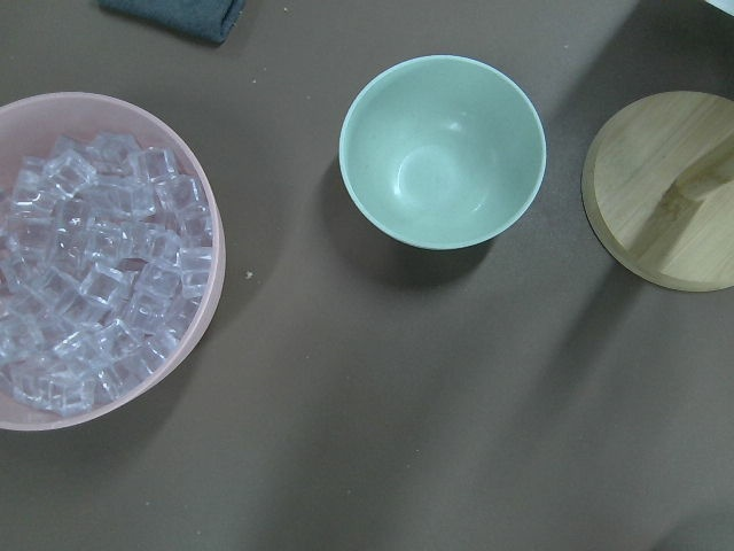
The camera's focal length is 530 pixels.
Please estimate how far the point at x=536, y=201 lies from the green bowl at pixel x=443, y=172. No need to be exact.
Straight line: 7cm.
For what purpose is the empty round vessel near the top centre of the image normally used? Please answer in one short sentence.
It is normally used to hold or serve food.
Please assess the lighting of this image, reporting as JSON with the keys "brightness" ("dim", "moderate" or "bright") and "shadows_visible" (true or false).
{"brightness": "moderate", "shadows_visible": true}
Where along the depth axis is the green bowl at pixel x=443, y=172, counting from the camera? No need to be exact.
Depth: 40cm.
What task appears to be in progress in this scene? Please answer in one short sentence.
The task is not certain, but it may involve transferring clear cubes from the pink container into the empty green bowl.
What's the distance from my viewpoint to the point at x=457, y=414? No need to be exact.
The point at x=457, y=414 sits about 37cm away.
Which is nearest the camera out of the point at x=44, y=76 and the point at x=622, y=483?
I'd say the point at x=622, y=483.
